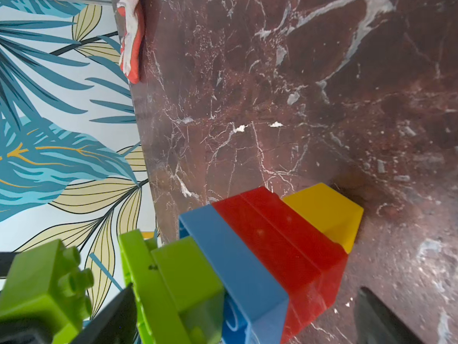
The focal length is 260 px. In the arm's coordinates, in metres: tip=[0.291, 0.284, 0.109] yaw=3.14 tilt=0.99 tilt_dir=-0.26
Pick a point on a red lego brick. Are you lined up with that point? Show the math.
Red lego brick: at (293, 271)
Going straight down, the gripper lands at: (244, 300)
Gap right in the picture: about -0.001 m
Gap up in the picture: about -0.001 m
Picture right, in the arm's axes = (cos(yaw), sin(yaw)) = (cos(3.14), sin(3.14)) = (-1.000, 0.002)
Picture up, in the arm's axes = (-sin(yaw), cos(yaw)) = (-0.002, -1.000)
Move = gap right * picture right + gap up * picture up = -0.001 * (-1.000, 0.002) + (-0.001) * (-0.002, -1.000) = (0.001, 0.001) m
Goal = tip + move = (0.291, 0.284) + (0.001, 0.001) = (0.292, 0.285) m
Length of the move = sqrt(0.001^2 + 0.001^2) = 0.001 m
Lined up (within 0.02 m)? 0.001 < 0.02, so yes
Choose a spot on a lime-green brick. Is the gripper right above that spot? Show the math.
Lime-green brick: at (44, 292)
Going straight down, the gripper lands at: (244, 300)
Gap right in the picture: about -0.051 m
Gap up in the picture: about -0.005 m (measured in the arm's xy plane; from this camera angle, the point appears above the landing spot)
Picture right, in the arm's axes = (cos(yaw), sin(yaw)) = (cos(3.14), sin(3.14)) = (-1.000, 0.002)
Picture up, in the arm's axes = (-sin(yaw), cos(yaw)) = (-0.002, -1.000)
Move = gap right * picture right + gap up * picture up = -0.051 * (-1.000, 0.002) + (-0.005) * (-0.002, -1.000) = (0.051, 0.005) m
Goal = tip + move = (0.291, 0.284) + (0.051, 0.005) = (0.342, 0.289) m
Length of the move = sqrt(0.051^2 + 0.005^2) = 0.051 m
Lined up (within 0.02 m)? 0.051 >= 0.02, so no
